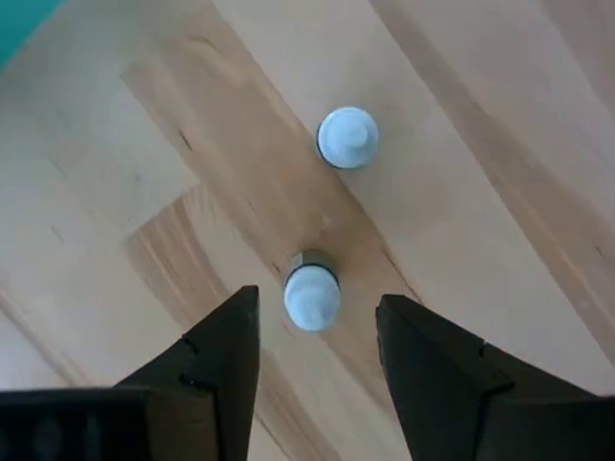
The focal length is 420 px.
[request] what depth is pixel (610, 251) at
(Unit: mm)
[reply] 163 millimeters
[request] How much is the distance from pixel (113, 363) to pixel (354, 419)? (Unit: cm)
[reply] 10.4 centimeters
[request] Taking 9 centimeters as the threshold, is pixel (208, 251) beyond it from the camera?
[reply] yes
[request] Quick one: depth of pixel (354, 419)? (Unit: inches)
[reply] 6.8 inches
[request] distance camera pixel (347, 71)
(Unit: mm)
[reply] 151 millimeters
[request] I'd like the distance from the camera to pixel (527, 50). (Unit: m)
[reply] 0.151 meters
